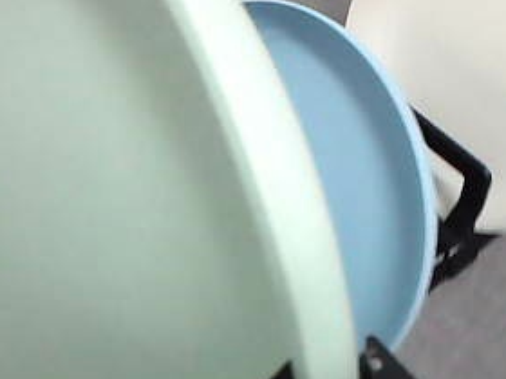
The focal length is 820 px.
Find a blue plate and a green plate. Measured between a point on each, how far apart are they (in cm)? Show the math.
Blue plate: pixel (362, 134), depth ≈ 38.6 cm
Green plate: pixel (85, 215), depth ≈ 17.7 cm
Difference across the image ≈ 7.3 cm
Depth difference = 38.6 − 17.7 = 20.9 cm
Straight-line distance = √(difference across the image² + depth difference²) = √(7.3² + 20.9²) = 22.1 cm
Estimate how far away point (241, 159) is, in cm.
9.2
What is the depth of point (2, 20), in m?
0.179
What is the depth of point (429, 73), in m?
0.517
